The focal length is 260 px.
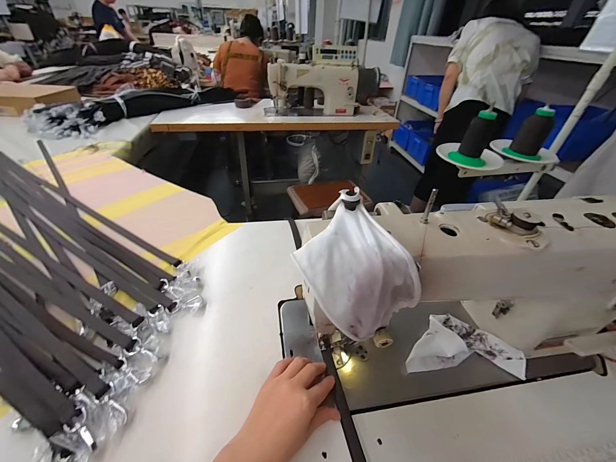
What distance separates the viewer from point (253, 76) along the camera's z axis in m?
1.938

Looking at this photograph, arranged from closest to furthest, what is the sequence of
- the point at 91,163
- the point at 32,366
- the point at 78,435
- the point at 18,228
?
the point at 78,435 < the point at 32,366 < the point at 18,228 < the point at 91,163

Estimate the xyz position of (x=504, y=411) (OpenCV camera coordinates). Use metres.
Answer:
(0.250, 0.229, 0.335)

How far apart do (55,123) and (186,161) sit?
4.901 feet

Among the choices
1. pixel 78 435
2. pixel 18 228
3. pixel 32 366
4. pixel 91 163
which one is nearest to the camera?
pixel 78 435

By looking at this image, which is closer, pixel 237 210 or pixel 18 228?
pixel 18 228

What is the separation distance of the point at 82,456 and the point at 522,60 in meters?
1.833

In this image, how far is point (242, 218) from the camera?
6.202ft

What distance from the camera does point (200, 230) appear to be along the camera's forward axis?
0.602 meters

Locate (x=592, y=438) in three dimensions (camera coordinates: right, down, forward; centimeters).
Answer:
(35.6, 25.9, 32.9)

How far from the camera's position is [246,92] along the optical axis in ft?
5.335

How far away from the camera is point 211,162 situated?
8.273ft

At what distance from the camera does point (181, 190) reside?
740mm

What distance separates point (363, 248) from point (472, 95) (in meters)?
1.423

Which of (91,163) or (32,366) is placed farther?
(91,163)

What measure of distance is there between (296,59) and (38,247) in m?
2.428

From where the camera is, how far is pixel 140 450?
29.5 centimetres

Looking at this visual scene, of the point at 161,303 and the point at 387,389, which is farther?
the point at 161,303

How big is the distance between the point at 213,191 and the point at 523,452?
2219 mm

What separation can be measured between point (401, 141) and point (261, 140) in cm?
141.8

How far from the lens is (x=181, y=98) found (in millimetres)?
1381

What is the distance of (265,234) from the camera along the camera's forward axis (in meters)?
0.581

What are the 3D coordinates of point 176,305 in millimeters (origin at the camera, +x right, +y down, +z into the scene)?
(-216, 122, 434)
